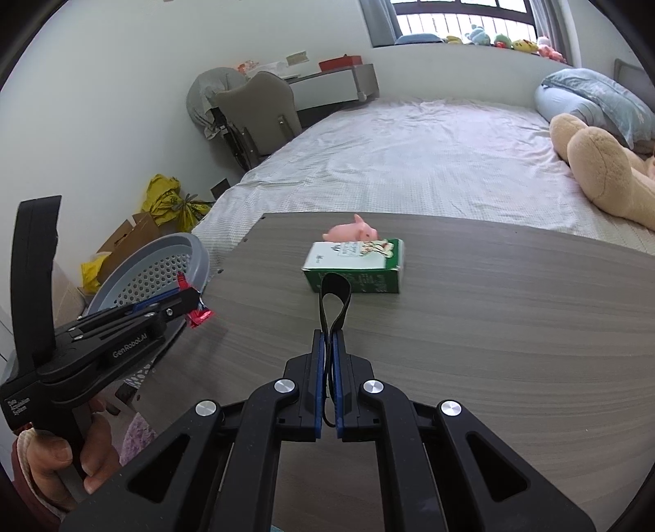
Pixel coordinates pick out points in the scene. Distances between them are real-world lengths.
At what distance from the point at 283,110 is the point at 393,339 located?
1257 mm

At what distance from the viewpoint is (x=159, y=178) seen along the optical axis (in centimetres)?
110.8

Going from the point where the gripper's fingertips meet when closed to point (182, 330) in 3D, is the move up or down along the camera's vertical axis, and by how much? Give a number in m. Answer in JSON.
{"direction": "down", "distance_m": 0.024}

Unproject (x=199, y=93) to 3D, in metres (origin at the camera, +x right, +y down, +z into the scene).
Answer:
(-0.768, -1.076, 1.064)

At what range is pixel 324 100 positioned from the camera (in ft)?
3.83

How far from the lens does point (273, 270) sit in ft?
0.86

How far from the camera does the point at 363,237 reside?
8.78 inches

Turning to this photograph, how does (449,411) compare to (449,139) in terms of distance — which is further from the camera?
(449,139)

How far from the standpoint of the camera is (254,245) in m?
0.31

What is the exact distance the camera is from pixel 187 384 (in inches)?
7.38

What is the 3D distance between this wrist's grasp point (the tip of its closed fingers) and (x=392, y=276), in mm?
83

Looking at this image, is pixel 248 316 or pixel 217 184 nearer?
pixel 248 316

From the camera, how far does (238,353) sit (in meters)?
0.20

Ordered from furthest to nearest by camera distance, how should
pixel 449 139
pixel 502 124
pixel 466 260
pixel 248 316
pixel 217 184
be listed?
pixel 217 184, pixel 502 124, pixel 449 139, pixel 248 316, pixel 466 260

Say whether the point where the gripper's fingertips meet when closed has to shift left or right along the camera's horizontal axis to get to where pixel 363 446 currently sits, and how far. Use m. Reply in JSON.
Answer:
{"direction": "right", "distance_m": 0.021}

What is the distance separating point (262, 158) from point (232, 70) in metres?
0.66

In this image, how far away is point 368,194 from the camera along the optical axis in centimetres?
49.2

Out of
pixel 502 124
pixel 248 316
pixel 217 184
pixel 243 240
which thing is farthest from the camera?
pixel 217 184

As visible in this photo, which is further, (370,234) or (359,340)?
(370,234)

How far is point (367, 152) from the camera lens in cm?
67.0

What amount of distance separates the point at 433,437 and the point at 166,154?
1.67 meters

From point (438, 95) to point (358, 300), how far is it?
65.02 inches

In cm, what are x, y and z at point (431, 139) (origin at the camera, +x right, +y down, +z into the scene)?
(32.2, -41.9, 65.6)

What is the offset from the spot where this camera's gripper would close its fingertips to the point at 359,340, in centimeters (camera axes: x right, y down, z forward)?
(2.2, 1.3, 5.2)

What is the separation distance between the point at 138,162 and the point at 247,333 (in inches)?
56.72

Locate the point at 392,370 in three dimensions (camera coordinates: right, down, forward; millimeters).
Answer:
(44, 66, 158)

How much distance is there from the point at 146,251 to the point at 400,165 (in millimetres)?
590
